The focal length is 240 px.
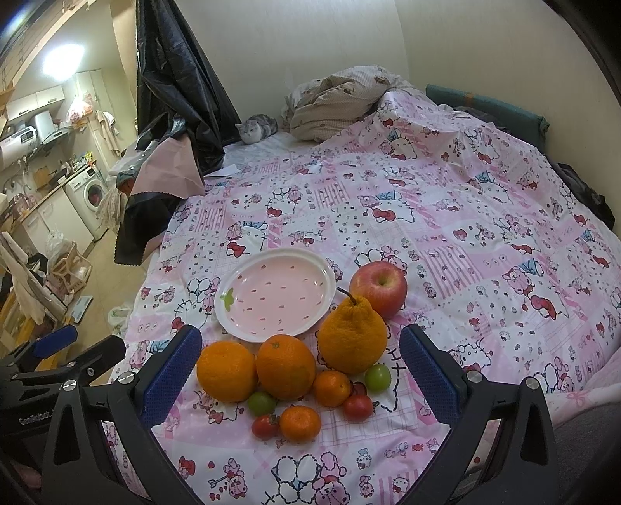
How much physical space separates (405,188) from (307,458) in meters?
0.582

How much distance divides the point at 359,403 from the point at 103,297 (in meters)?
1.792

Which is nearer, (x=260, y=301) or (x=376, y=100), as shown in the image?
(x=260, y=301)

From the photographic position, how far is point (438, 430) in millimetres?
182

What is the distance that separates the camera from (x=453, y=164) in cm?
55.3

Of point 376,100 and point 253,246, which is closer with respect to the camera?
point 253,246

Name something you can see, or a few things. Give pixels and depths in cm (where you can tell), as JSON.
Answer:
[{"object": "crumpled blanket", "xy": [342, 101], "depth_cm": 78.1}, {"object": "stem", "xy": [349, 295]}, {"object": "grey cat", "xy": [257, 128], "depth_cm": 122.2}, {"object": "red apple", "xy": [379, 288], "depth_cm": 29.8}, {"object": "empty pink plate", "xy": [272, 297], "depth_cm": 39.7}]

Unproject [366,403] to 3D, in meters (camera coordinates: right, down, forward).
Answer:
(0.072, 0.159, 0.220)

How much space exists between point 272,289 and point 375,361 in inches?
8.69

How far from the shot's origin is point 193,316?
0.385 meters

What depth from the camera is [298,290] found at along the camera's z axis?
0.401 metres

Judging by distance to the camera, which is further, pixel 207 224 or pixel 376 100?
pixel 376 100

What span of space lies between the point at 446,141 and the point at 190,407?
34.10 inches

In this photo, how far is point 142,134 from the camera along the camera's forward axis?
87.5cm

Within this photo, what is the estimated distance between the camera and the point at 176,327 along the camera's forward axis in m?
0.373

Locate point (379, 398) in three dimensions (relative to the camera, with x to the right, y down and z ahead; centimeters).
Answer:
(9.2, 16.5, 23.6)

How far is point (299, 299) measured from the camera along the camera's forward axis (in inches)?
15.19

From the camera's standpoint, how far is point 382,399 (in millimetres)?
234
